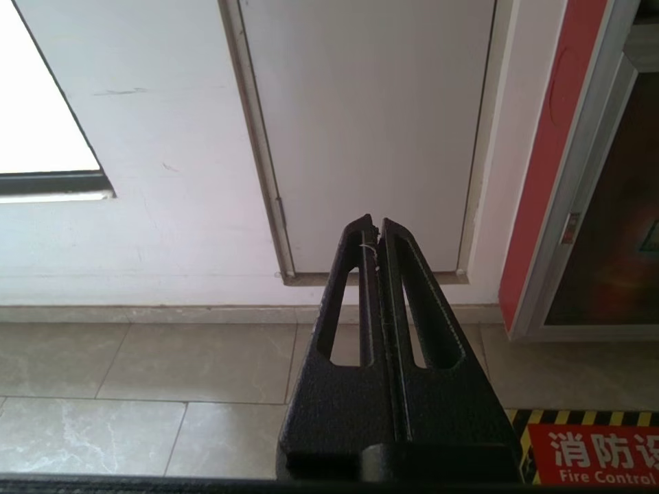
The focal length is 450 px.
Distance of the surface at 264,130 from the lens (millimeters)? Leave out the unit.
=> 1090
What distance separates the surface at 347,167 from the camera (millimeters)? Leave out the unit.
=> 1147
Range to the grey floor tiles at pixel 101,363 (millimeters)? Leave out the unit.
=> 1468
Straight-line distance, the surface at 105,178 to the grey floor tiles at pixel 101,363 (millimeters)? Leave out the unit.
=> 629
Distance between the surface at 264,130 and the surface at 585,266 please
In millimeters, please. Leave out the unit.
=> 825
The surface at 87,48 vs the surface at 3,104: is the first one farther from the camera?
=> No.
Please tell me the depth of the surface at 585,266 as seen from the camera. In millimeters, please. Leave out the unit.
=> 1027
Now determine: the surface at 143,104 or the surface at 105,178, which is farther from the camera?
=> surface at 105,178
